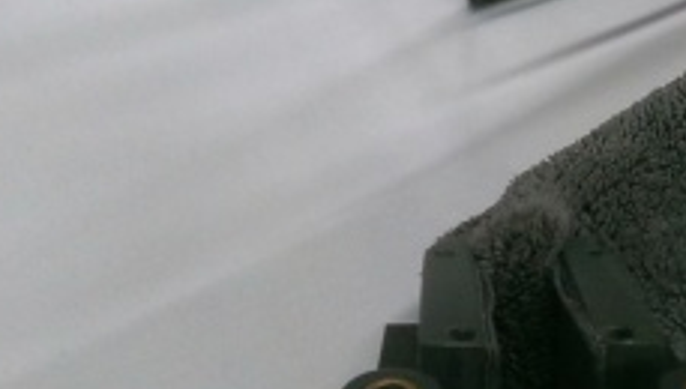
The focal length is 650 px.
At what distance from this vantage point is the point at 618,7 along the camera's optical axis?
198mm

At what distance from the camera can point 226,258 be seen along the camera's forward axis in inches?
5.44

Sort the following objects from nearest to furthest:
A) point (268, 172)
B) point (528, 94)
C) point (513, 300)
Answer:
point (513, 300) < point (268, 172) < point (528, 94)

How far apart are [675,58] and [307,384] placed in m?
0.147

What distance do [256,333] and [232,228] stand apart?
24mm

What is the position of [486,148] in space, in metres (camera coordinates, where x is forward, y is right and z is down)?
(0.161, 0.036, -0.012)

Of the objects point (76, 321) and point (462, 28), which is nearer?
point (76, 321)

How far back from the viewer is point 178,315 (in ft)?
0.429

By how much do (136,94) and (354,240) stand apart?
6.1 centimetres

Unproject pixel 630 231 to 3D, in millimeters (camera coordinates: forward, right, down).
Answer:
(108, 50, 6)

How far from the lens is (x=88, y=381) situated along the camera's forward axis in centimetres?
12.3

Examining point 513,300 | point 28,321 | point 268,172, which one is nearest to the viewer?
point 513,300

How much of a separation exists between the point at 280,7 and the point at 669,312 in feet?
0.409

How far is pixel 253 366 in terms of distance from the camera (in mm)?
126

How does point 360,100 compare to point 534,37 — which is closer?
point 360,100

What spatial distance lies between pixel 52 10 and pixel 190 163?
0.176ft

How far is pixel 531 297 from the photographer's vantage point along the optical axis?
93mm

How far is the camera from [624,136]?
11.2 centimetres

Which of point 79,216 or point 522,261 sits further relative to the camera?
point 79,216

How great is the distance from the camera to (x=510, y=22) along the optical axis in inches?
7.38

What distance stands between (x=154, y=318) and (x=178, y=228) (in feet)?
0.066

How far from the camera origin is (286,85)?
0.165 meters

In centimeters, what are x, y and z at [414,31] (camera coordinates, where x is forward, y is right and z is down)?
(18.1, 2.0, -4.4)
